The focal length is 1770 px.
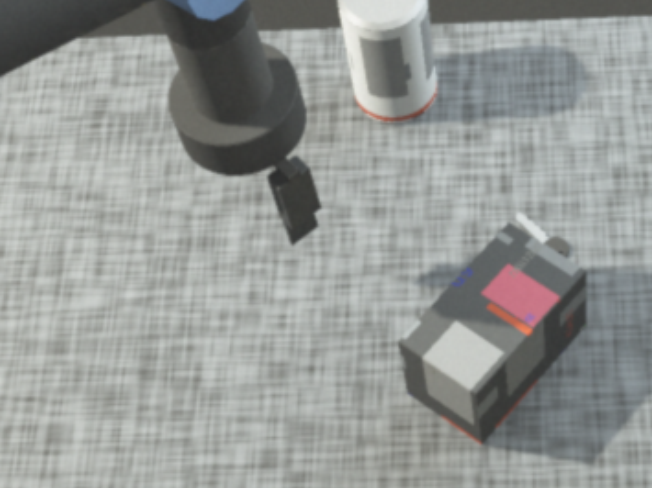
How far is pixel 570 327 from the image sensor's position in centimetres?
126.5

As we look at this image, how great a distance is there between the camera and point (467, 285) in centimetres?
123.4

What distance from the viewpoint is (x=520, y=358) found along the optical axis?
3.994ft

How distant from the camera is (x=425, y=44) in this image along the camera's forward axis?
135.5cm

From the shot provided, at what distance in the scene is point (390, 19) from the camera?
131.6 cm

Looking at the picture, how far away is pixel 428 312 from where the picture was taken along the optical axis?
122.5 centimetres

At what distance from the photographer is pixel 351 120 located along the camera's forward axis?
142.3 centimetres

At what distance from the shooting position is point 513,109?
55.46 inches
